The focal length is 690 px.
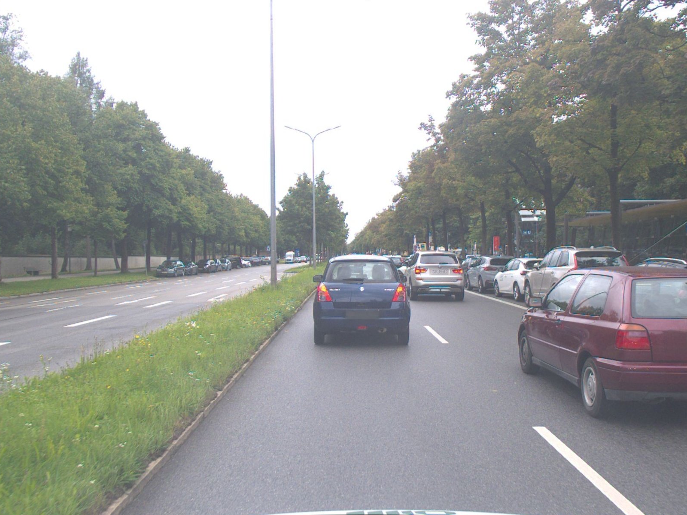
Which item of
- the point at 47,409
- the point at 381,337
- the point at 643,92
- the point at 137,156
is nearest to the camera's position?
the point at 47,409

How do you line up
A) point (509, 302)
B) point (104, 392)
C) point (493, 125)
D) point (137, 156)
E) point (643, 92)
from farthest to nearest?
point (137, 156)
point (493, 125)
point (509, 302)
point (643, 92)
point (104, 392)

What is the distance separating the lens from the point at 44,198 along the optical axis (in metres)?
38.1

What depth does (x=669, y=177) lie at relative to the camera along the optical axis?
44147 mm

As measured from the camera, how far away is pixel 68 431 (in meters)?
4.70

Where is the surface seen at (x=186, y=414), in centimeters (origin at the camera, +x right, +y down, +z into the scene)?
(-137, 130, 609)

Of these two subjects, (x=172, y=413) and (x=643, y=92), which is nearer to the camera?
(x=172, y=413)

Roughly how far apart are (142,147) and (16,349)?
52112 mm

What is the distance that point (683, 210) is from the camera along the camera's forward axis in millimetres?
37009

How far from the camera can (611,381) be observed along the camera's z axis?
6.27 meters

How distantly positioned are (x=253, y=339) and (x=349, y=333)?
156 centimetres

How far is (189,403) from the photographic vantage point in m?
6.18

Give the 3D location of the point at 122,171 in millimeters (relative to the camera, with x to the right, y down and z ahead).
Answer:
(-17641, -6499, 55823)

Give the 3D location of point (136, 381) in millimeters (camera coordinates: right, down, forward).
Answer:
(-2008, 1149, 6792)

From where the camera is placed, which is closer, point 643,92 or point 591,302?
point 591,302

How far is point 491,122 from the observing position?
2647 centimetres

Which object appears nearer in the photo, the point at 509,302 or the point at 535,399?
the point at 535,399

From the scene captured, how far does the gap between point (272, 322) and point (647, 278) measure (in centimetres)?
800

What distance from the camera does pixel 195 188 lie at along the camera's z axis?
3049 inches

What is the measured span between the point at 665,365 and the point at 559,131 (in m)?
16.8

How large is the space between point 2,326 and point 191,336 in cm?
1018

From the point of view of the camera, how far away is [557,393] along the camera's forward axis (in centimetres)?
784

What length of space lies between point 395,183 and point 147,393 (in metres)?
68.6
